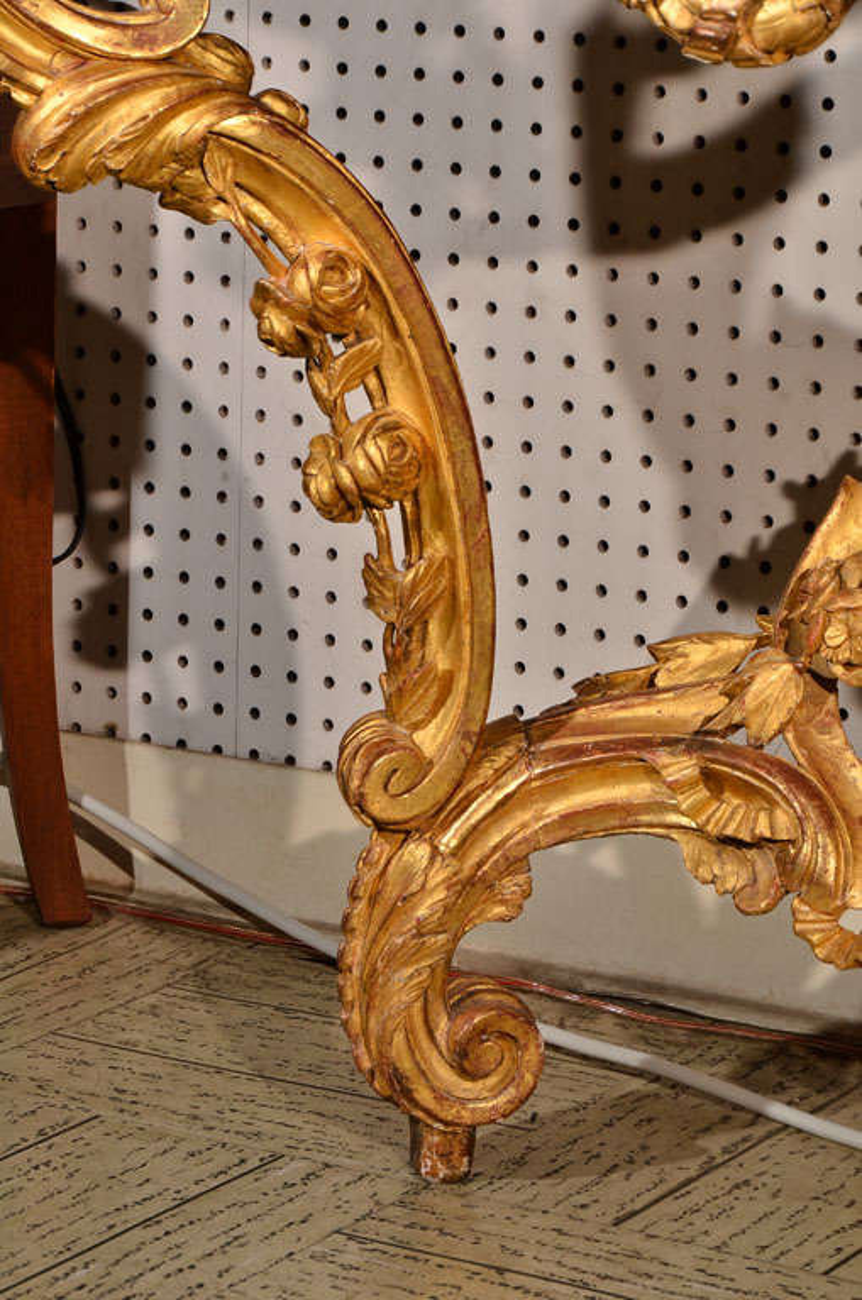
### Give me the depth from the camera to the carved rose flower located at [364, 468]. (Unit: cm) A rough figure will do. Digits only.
123

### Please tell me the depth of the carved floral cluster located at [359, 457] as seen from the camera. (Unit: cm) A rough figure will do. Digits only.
123

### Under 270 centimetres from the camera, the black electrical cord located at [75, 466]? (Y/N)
Y.

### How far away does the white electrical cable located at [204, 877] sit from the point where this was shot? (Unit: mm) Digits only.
1679

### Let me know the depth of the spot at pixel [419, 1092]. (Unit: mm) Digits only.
1281

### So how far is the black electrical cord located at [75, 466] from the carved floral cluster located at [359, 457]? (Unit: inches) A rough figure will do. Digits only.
21

